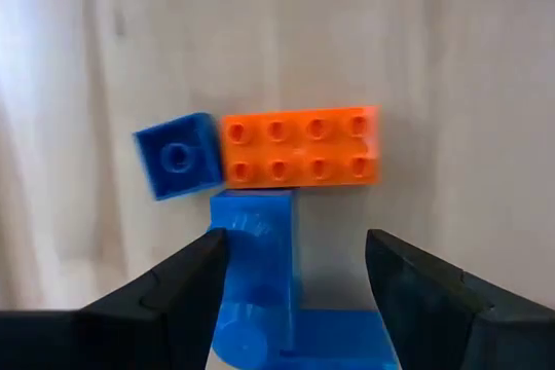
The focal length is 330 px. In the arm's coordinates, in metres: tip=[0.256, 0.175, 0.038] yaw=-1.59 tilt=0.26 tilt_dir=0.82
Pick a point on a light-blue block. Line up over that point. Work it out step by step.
Light-blue block: at (254, 272)
Going straight down, the gripper lands at: (304, 232)
Gap right in the picture ≈ -0.015 m
Gap up in the picture ≈ -0.010 m
Picture right, in the arm's axes = (cos(yaw), sin(yaw)) = (cos(-1.59), sin(-1.59)) = (-0.019, -1.000)
Picture up, in the arm's axes = (-sin(yaw), cos(yaw)) = (1.000, -0.019)
Move = gap right * picture right + gap up * picture up = -0.015 * (-0.019, -1.000) + (-0.010) * (1.000, -0.019) = (-0.010, 0.015) m
Target = tip + move = (0.256, 0.175) + (-0.010, 0.015) = (0.246, 0.190) m
Length of the move = sqrt((-0.010)^2 + 0.015^2) = 0.018 m
Lined up to begin with (within 0.02 m)? 0.018 < 0.02, so yes
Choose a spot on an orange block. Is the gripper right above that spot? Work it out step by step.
Orange block: at (300, 146)
Going straight down, the gripper lands at: (304, 232)
Gap right in the picture ≈ -0.003 m
Gap up in the picture ≈ 0.031 m
Picture right, in the arm's axes = (cos(yaw), sin(yaw)) = (cos(-1.59), sin(-1.59)) = (-0.019, -1.000)
Picture up, in the arm's axes = (-sin(yaw), cos(yaw)) = (1.000, -0.019)
Move = gap right * picture right + gap up * picture up = -0.003 * (-0.019, -1.000) + 0.031 * (1.000, -0.019) = (0.031, 0.002) m
Target = tip + move = (0.256, 0.175) + (0.031, 0.002) = (0.287, 0.177) m
Length of the move = sqrt(0.031^2 + 0.002^2) = 0.031 m
Lined up (within 0.02 m)? 0.031 >= 0.02, so no
